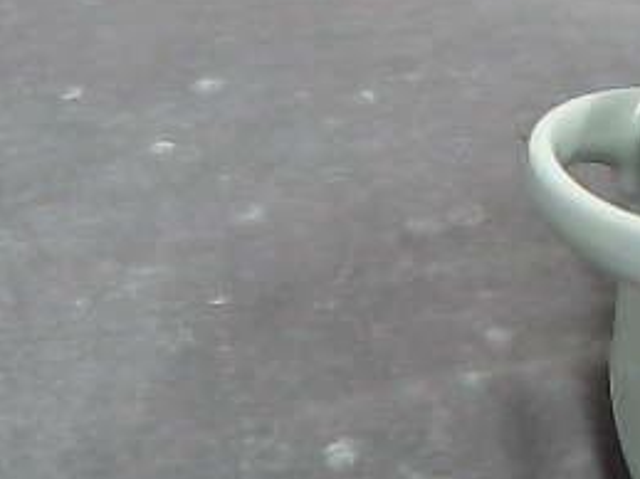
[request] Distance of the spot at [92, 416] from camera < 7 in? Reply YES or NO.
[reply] NO.
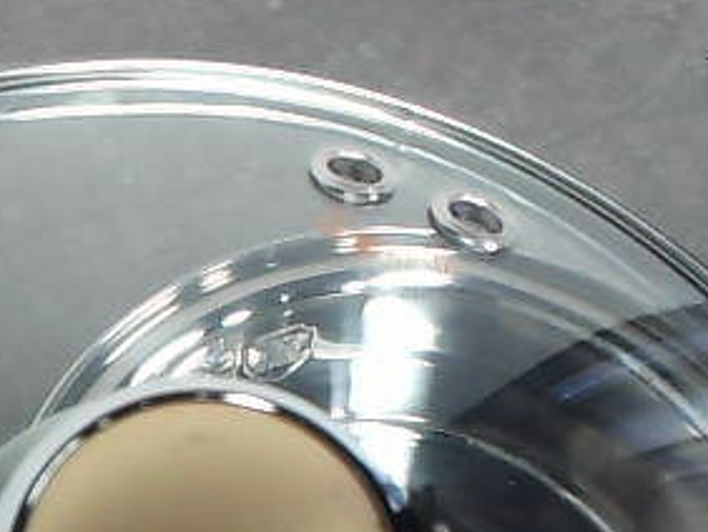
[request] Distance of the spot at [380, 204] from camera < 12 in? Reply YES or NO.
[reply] YES.
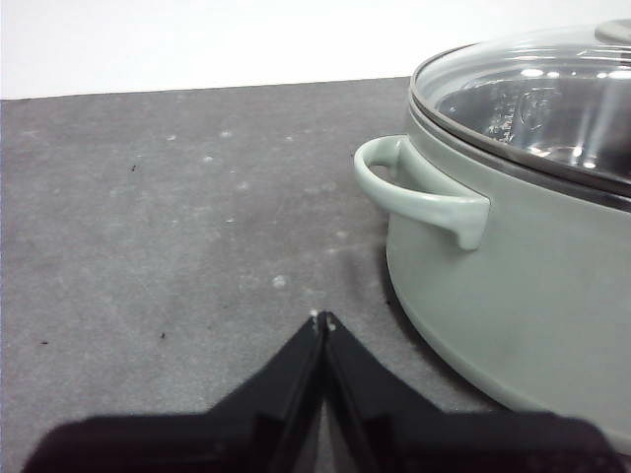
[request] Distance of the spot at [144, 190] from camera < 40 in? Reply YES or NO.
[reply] YES.
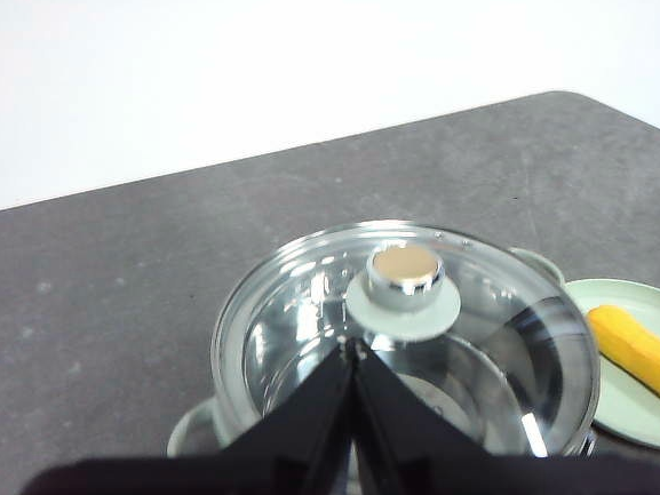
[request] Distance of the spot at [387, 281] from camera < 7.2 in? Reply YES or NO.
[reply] NO.
